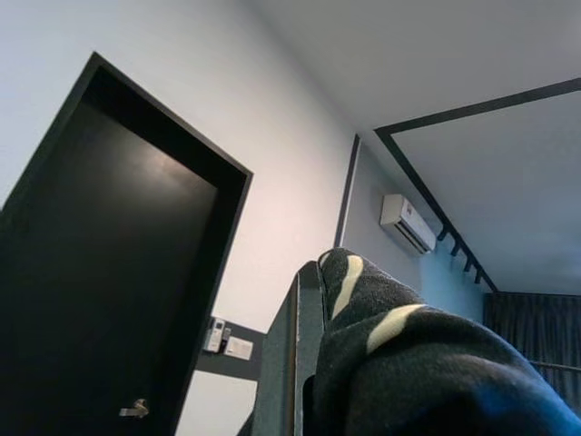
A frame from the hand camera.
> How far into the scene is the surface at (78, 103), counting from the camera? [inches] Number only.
47.5
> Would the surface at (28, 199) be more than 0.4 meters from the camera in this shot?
yes
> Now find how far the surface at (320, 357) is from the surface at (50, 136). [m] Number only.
1.308
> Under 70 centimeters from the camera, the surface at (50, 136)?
no
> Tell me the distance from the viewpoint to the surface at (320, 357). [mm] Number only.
68
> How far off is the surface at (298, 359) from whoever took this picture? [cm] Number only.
6.9
